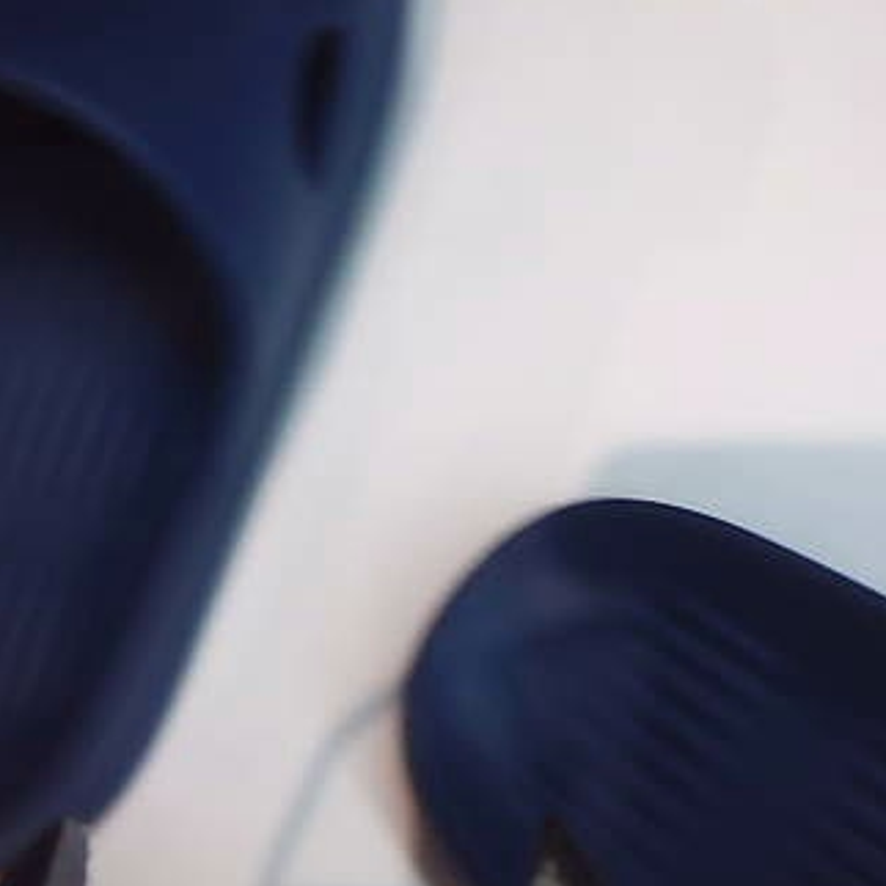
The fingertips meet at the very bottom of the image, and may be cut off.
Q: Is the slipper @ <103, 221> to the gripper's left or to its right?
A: Left!
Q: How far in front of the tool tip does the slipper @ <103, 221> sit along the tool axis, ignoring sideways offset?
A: Still 8.5 in.
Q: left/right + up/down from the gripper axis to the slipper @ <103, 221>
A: The gripper should go 3.0 in left and 2.0 in down.
